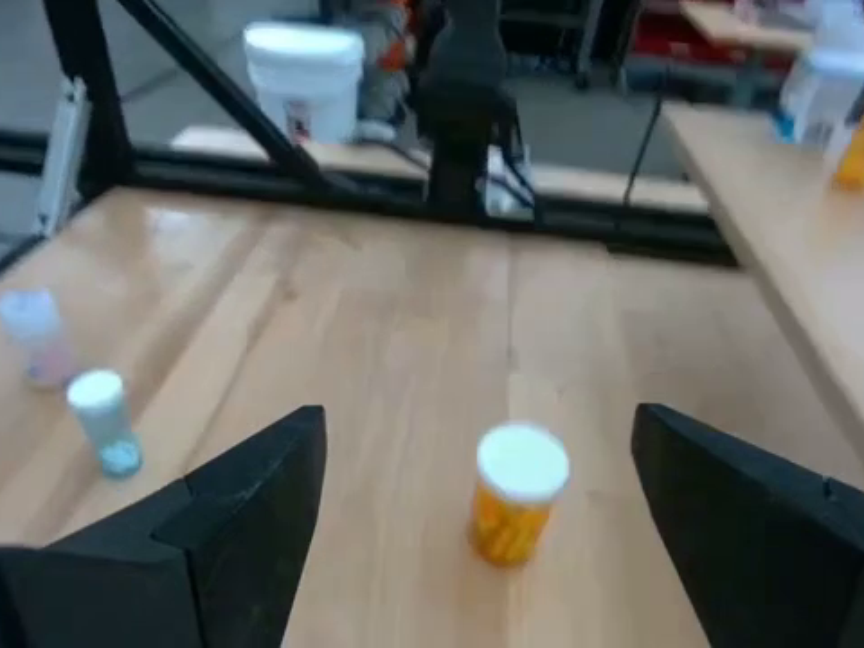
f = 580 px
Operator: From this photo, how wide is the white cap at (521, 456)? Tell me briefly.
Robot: Looks like 4.3 cm.
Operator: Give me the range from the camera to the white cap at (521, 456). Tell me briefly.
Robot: 28.2 cm or so.
